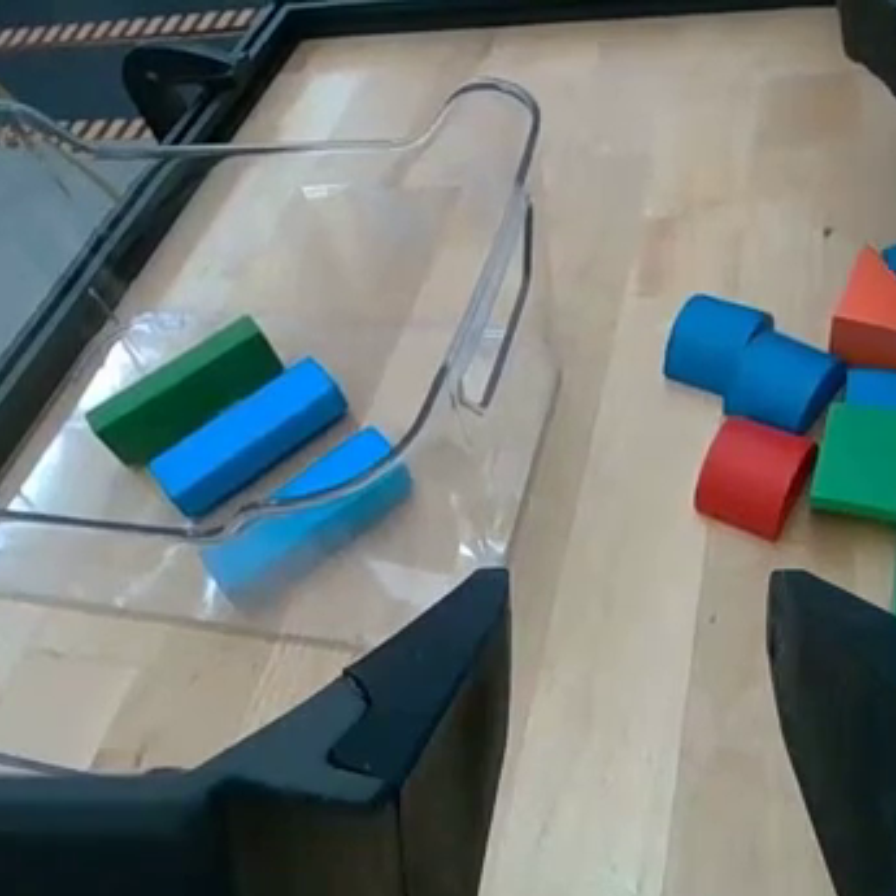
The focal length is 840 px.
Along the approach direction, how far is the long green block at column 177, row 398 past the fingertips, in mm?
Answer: 224 millimeters
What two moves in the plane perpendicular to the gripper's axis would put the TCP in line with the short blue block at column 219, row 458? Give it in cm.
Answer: Left 13.8 centimeters, down 4.5 centimeters
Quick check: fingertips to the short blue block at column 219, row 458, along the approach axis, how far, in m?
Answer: 0.198 meters
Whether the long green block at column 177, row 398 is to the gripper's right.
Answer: Nope
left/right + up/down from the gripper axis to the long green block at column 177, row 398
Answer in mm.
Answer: Left 163 millimeters, down 29 millimeters
